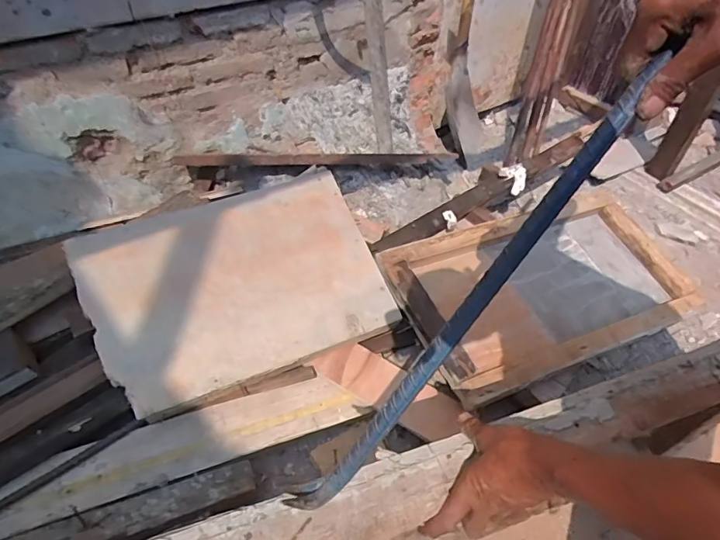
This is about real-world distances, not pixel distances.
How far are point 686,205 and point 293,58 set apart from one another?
1.343m

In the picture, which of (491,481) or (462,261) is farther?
(462,261)

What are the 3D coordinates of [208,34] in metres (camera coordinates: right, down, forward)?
(-0.339, -0.526, 1.085)

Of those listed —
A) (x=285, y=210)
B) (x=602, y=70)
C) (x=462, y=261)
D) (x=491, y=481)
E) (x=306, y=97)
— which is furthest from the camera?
(x=602, y=70)

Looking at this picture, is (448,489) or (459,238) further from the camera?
(459,238)

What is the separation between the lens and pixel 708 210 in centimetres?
158.4

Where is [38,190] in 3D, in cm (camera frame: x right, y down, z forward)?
(-68.7, -17.0, 103.8)

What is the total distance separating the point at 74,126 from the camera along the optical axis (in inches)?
39.19

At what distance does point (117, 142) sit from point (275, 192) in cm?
36.9

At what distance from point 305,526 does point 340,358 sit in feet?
1.852

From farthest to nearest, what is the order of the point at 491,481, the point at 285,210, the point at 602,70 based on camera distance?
the point at 602,70
the point at 285,210
the point at 491,481

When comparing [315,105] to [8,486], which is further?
[315,105]

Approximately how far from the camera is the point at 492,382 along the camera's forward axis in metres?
0.951

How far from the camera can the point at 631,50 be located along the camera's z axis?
14.63 inches

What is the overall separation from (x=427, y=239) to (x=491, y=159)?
770 mm

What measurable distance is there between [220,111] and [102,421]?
0.766 metres

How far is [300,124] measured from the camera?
1.375 m

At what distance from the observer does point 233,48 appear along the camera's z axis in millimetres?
1151

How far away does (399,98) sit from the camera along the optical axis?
158.3cm

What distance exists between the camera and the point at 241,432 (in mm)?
937

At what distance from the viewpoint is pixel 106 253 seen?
0.939 metres

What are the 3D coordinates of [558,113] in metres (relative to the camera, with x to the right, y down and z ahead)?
(0.837, -0.660, 2.051)

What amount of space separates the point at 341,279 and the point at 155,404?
1.419 feet
